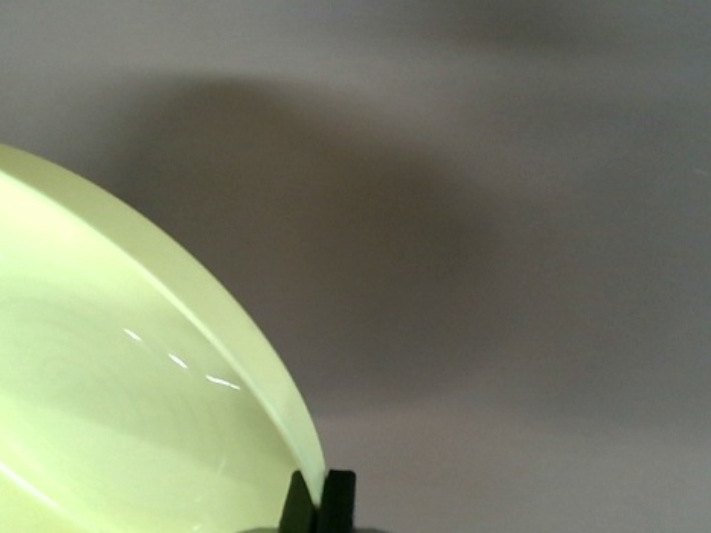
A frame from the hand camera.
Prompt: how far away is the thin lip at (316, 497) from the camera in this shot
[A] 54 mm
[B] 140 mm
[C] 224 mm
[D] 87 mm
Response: B

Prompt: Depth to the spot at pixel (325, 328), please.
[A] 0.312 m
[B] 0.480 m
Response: A

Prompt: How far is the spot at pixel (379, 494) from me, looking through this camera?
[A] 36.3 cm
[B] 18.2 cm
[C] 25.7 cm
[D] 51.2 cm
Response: A

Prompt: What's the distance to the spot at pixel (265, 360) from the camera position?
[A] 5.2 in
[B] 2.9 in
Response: A

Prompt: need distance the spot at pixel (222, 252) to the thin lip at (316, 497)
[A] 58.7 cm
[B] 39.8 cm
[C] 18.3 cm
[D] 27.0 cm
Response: C

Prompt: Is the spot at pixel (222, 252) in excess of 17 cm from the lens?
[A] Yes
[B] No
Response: A

